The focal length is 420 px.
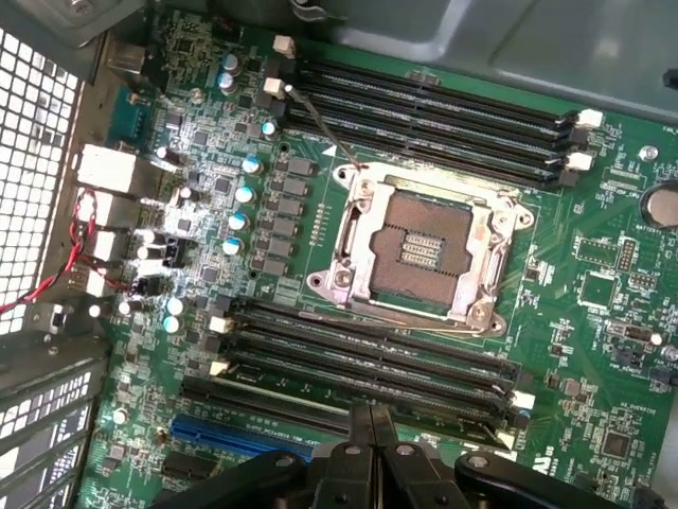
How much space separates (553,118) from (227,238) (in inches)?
6.85

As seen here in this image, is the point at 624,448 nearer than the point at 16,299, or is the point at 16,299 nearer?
the point at 16,299

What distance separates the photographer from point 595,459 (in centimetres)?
21.1

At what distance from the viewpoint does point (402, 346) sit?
0.683 feet

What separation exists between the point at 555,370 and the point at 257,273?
0.526ft

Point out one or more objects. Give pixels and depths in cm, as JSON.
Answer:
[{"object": "dark strip", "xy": [318, 370], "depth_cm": 21.3}]

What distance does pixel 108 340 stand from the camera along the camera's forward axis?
0.217m

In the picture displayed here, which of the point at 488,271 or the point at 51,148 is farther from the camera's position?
the point at 488,271

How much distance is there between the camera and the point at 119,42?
0.622 ft

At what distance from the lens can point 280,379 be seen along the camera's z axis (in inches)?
7.94

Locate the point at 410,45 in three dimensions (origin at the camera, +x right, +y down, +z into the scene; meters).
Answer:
(0.036, -0.106, 0.205)

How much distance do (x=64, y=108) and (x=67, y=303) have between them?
0.298 ft

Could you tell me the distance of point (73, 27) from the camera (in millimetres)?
156

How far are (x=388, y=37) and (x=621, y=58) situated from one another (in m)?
0.102

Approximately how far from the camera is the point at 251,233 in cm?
21.4

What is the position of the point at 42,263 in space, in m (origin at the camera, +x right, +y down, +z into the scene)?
(-0.129, 0.002, 0.180)

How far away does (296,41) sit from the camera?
0.210 m
